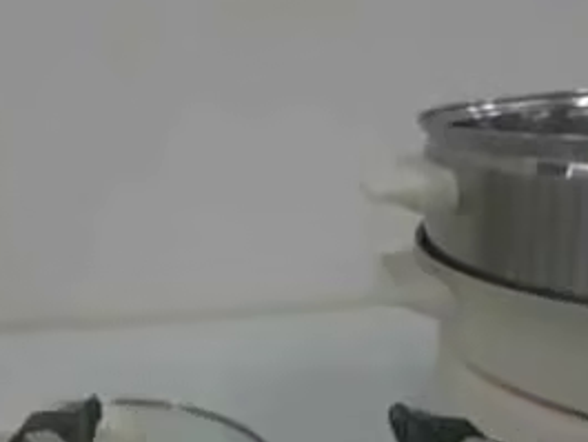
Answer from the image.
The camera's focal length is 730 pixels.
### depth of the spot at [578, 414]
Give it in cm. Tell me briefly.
The z-distance from the camera to the spot at [578, 414] is 34.9 centimeters.

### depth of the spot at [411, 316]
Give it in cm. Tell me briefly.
The z-distance from the camera to the spot at [411, 316] is 69.7 centimeters.

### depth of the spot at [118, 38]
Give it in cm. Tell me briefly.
The z-distance from the camera to the spot at [118, 38] is 66.3 centimeters.

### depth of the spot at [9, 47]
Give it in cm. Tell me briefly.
The z-distance from the camera to the spot at [9, 47] is 65.6 centimeters.

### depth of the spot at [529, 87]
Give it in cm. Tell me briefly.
The z-distance from the camera to the spot at [529, 87] is 71.1 centimeters.

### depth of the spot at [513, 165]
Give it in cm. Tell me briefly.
The z-distance from the camera to the spot at [513, 165] is 35.1 centimeters.

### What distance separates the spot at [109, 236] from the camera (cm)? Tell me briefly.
The distance between the lens and the spot at [109, 236] is 69.8 centimeters.

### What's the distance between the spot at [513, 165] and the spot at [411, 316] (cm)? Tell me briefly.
A string stretched from the spot at [513, 165] to the spot at [411, 316] would measure 36.4 centimeters.

